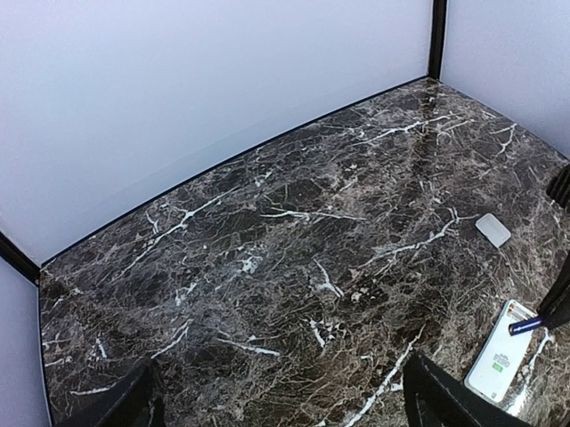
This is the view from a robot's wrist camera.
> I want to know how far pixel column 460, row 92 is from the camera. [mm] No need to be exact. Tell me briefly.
The camera is 757 mm from pixel column 460, row 92.
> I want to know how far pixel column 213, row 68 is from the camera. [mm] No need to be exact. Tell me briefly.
The camera is 506 mm from pixel column 213, row 68.
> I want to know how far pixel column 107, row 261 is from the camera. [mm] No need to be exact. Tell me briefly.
The camera is 492 mm from pixel column 107, row 261.
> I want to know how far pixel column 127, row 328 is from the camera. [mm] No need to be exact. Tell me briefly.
The camera is 399 mm from pixel column 127, row 328.
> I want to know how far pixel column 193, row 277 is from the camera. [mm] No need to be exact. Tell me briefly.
The camera is 443 mm from pixel column 193, row 277.
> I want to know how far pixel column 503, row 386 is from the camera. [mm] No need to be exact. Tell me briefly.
The camera is 245 mm from pixel column 503, row 386.
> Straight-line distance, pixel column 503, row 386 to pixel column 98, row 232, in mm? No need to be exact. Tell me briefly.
approx 725 mm
